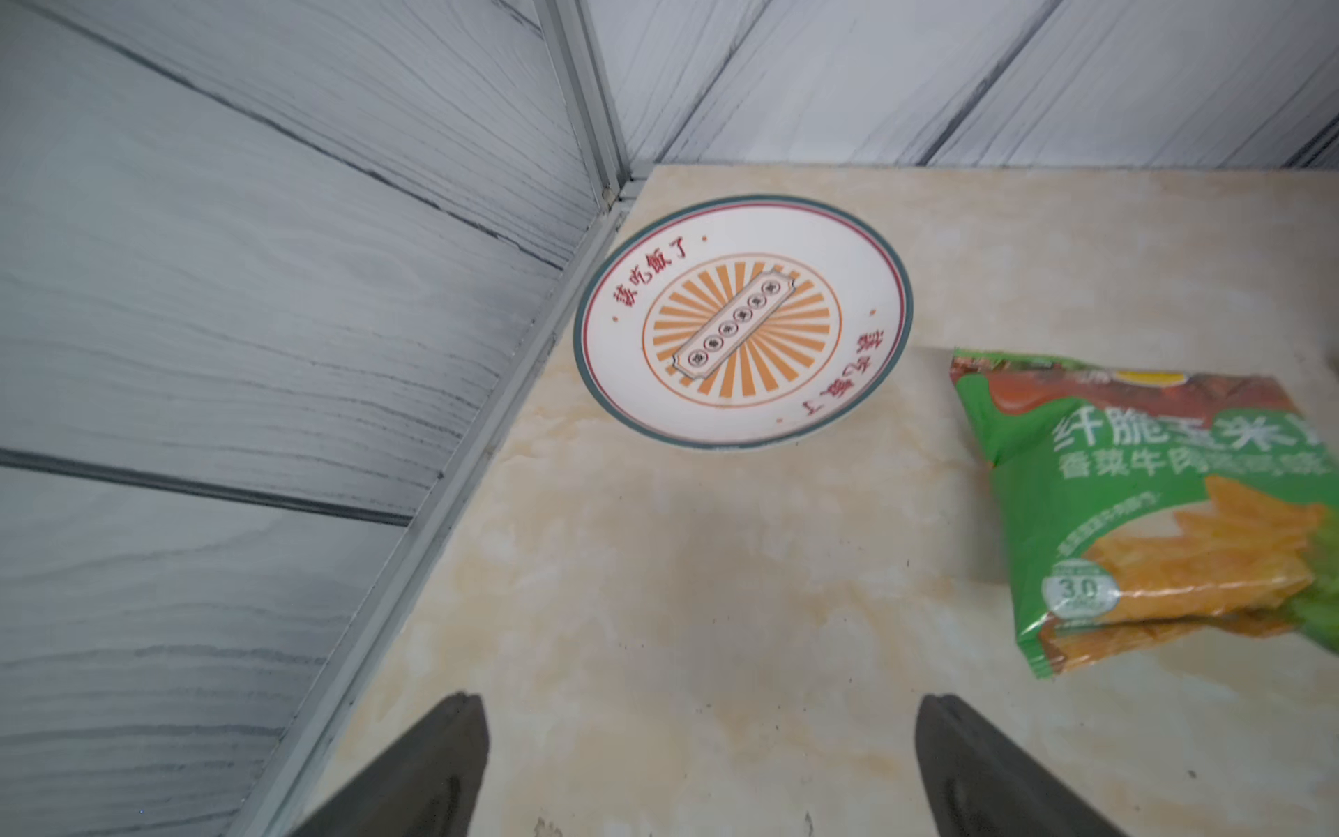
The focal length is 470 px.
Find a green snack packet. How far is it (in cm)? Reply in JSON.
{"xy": [1164, 480], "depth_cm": 16.1}
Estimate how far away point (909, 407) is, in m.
0.247
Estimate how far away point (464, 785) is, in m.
0.086
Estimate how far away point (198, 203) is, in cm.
21.5
